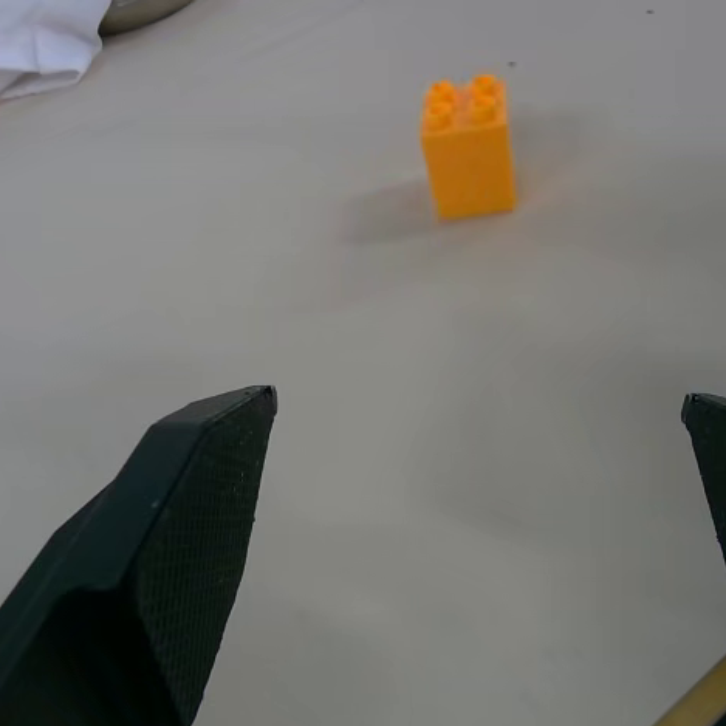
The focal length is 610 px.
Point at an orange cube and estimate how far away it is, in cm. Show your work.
Location: (469, 146)
Edges: (460, 86), (473, 215)
Size in pixels = sqrt((473 - 460)^2 + (215 - 86)^2) = 130 px
Actual size ≈ 5.1 cm
Depth = focal length * actual size / size in pixels = 610 * 5.1 / 130 = 23.9 cm
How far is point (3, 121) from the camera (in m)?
0.450
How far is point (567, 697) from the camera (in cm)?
13.1
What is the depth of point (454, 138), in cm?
22.3
